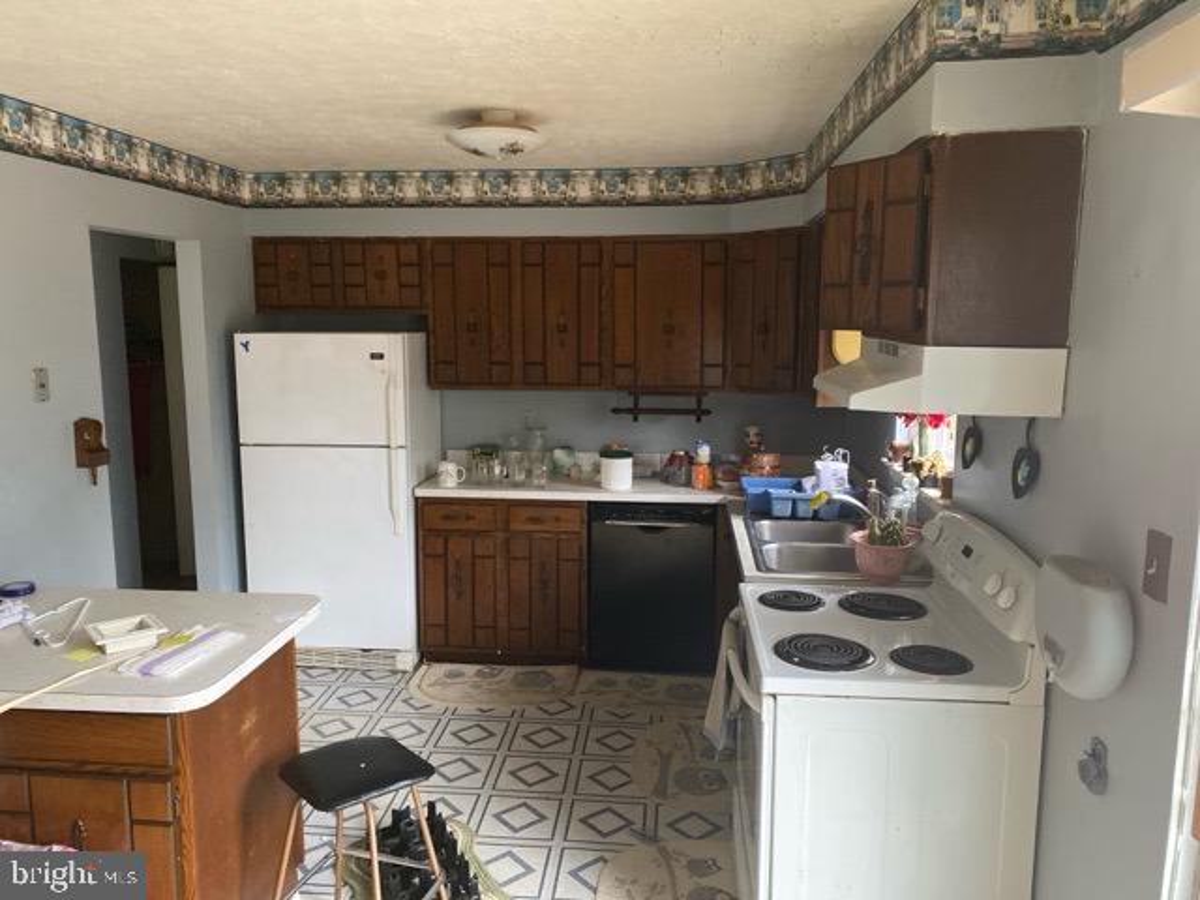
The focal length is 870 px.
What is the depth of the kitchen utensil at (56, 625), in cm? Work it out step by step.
Edge pixels: (23, 628), (90, 602)
Real size ≈ 18.7 cm
Apparent size = √((90 − 23)² + (628 − 602)²) = 72 px
Depth = focal length × real size / apparent size = 870 × 18.7 / 72 = 226.0 cm
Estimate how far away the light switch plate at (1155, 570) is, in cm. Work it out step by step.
Edge pixels: (1159, 530), (1153, 601)
Real size ≈ 12.2 cm
Apparent size = √((1159 − 1153)² + (601 − 530)²) = 71 px
Depth = focal length × real size / apparent size = 870 × 12.2 / 71 = 149.5 cm
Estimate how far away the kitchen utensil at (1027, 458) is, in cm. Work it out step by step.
Edge pixels: (1031, 418), (1022, 498)
Real size ≈ 19.0 cm
Apparent size = √((1031 − 1022)² + (498 − 418)²) = 81 px
Depth = focal length × real size / apparent size = 870 × 19.0 / 81 = 204.1 cm
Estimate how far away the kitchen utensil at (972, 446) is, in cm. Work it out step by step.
Edge pixels: (976, 417), (966, 469)
Real size ≈ 14.8 cm
Apparent size = √((976 − 966)² + (469 − 417)²) = 53 px
Depth = focal length × real size / apparent size = 870 × 14.8 / 53 = 242.9 cm
